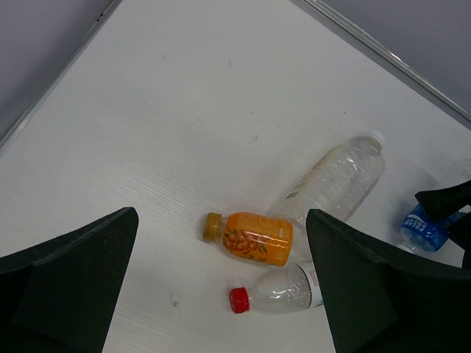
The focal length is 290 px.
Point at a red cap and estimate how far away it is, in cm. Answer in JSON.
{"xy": [238, 294], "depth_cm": 37.3}
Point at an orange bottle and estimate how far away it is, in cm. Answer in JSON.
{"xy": [252, 237], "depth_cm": 36.8}
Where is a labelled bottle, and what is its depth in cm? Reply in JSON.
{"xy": [422, 237], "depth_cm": 45.1}
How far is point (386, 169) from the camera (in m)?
0.533
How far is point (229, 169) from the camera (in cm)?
44.4
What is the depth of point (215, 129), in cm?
45.0
